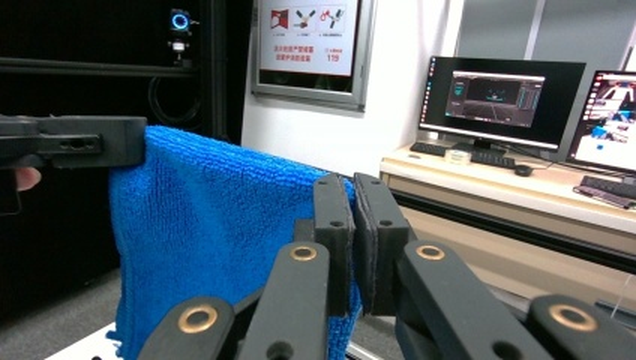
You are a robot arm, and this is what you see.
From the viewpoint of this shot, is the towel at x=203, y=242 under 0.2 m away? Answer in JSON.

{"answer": true}

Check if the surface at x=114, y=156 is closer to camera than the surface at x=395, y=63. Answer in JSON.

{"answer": true}

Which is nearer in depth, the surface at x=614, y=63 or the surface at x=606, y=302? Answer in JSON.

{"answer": "surface at x=606, y=302"}

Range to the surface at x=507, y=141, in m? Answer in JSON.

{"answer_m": 1.47}

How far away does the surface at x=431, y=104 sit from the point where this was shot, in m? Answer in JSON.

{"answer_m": 1.63}

